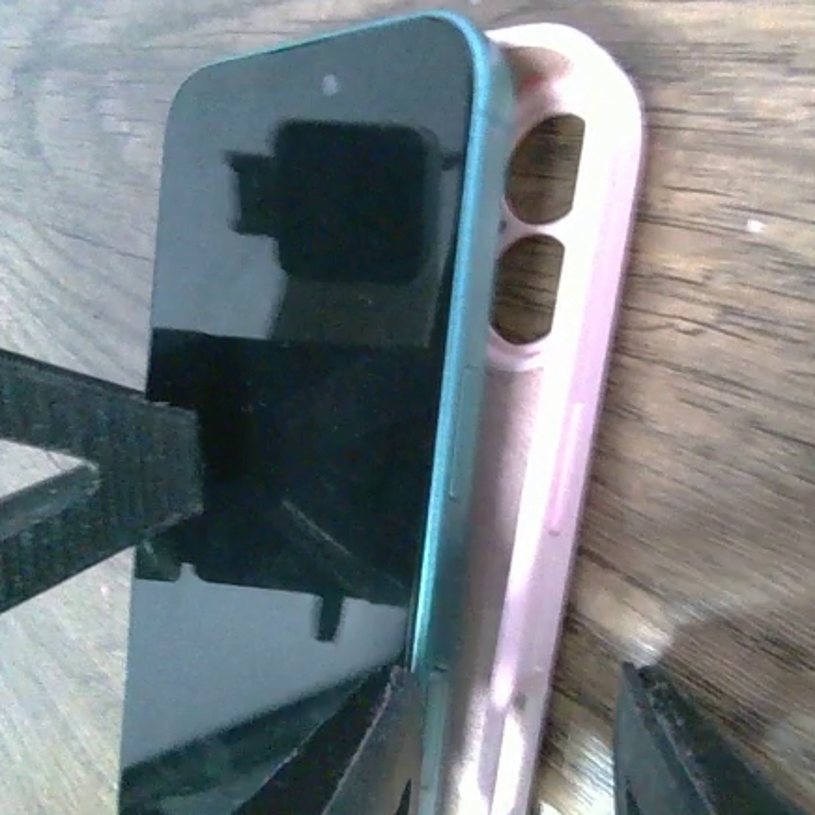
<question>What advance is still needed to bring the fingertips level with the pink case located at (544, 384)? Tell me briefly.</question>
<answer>Roughly 0.7 inches.</answer>
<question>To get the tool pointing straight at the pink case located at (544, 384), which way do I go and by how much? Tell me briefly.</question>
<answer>Translate 0.1 inches right and 1.5 inches up.</answer>
